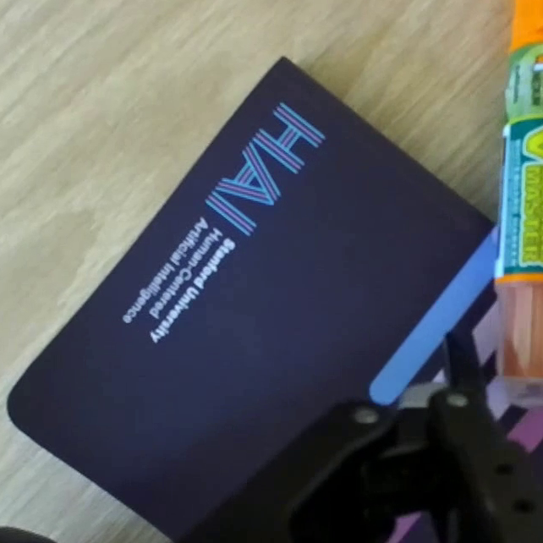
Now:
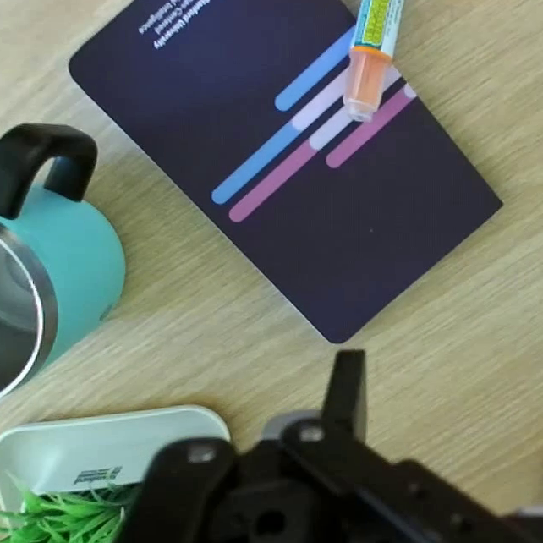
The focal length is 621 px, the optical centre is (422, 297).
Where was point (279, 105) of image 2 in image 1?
[378, 395]
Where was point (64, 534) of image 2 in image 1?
out of view
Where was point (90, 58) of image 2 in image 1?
[46, 384]
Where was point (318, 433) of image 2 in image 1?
on the gripper
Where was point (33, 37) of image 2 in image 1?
out of view
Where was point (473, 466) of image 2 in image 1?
out of view
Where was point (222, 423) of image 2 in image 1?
out of view
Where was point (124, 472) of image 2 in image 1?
out of view
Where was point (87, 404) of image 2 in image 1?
out of view
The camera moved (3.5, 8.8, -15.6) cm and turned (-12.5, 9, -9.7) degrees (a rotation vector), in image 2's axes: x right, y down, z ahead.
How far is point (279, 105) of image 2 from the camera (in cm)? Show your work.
Match in image 1: (378, 395)
Lens distortion: small
Corrected for the turn = (378, 395) rotated by (12.5, -9, 9.7) degrees = (274, 242)
Shift in y = 242 - 105 = 137 px
Pixels from centre = 242 - 297 = -55 px
Depth = (focal length * move down - pixels from centre * move ahead) / shift = (621 * 8.8 - (-55) * (-15.6)) / 137 = (5464.8 - 858) / 137 = 4606.8 / 137 = 33.6 cm
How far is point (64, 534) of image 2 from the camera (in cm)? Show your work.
Match in image 1: out of view, so can't triangulate
Depth by eye ~ 31.6 cm
